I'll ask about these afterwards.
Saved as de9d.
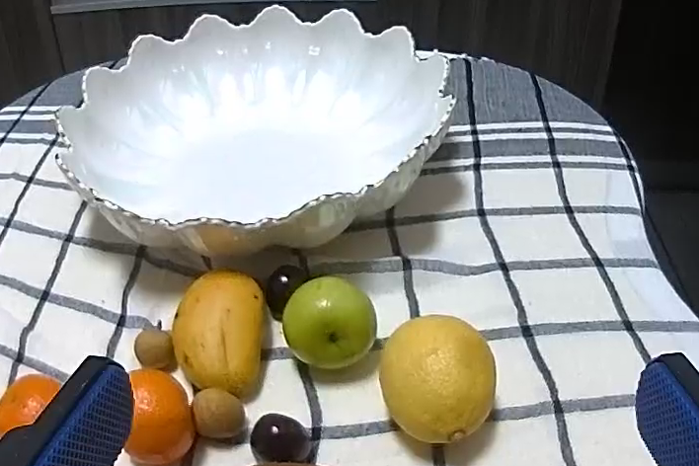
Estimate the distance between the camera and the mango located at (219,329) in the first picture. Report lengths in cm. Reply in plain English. The camera is 29.2 cm from the mango located at (219,329) in the first picture.
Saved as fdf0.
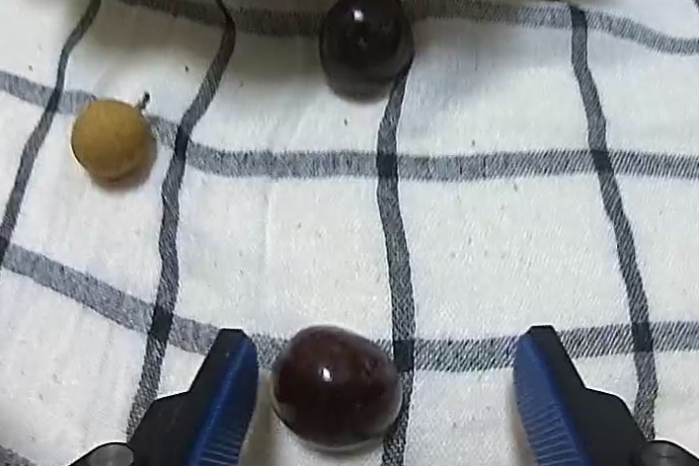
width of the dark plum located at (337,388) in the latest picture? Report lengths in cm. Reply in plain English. Somewhere near 2.7 cm.
